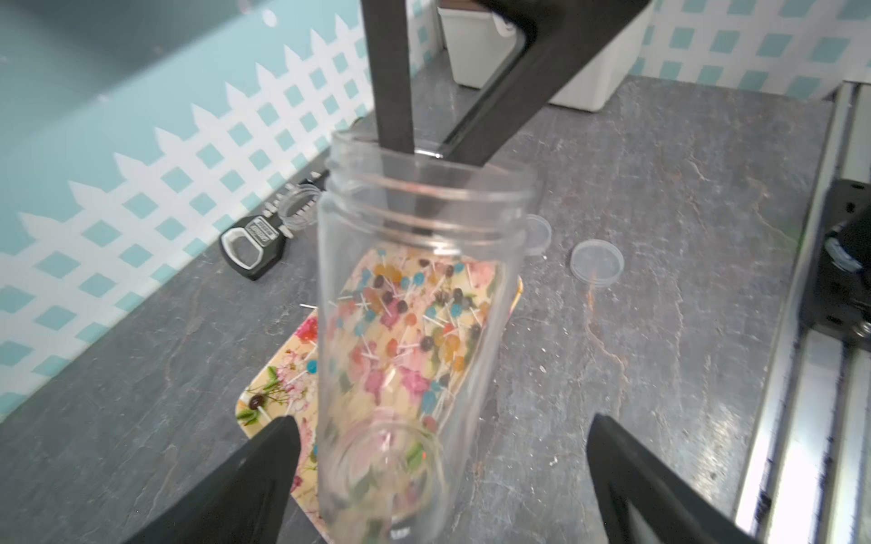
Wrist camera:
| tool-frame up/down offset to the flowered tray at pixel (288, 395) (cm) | 18.6 down |
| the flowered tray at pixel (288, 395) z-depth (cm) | 33.6 |
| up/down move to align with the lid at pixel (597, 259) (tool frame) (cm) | 6.9 down |
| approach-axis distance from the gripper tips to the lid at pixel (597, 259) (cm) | 25.9 |
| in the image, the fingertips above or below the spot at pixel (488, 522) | above |
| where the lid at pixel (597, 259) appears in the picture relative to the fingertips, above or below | above |
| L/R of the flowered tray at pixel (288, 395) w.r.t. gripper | left |
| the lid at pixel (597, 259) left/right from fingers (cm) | 18.5 to the right |
